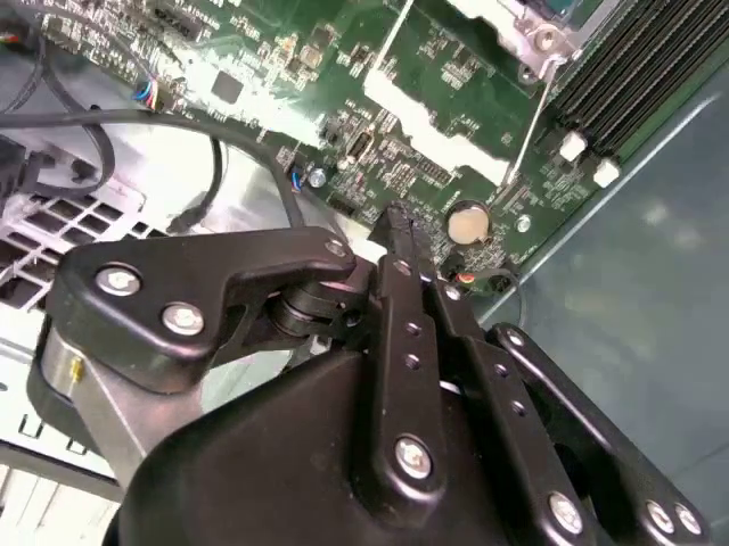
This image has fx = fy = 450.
Work out how far the surface at (112,358) is from the surface at (330,220).
[1] 6.3 inches [2] 13.0 inches
-> [1] 6.3 inches
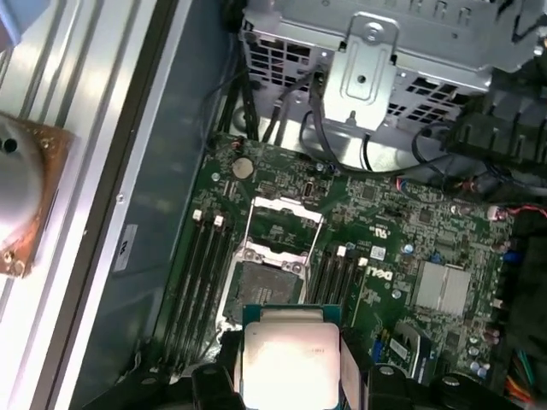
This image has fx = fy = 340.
Work out how far the surface at (389,315) is from the surface at (492,260).
[1] 4.4 inches [2] 9.7 inches
-> [1] 4.4 inches
